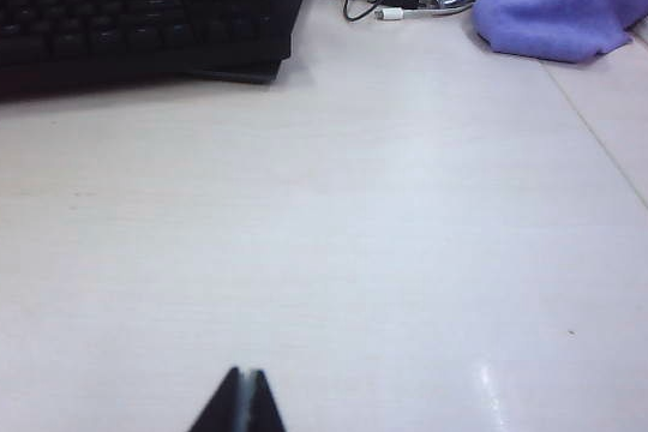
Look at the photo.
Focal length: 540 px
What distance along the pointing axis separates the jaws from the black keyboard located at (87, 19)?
31.7 centimetres
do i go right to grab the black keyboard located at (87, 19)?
no
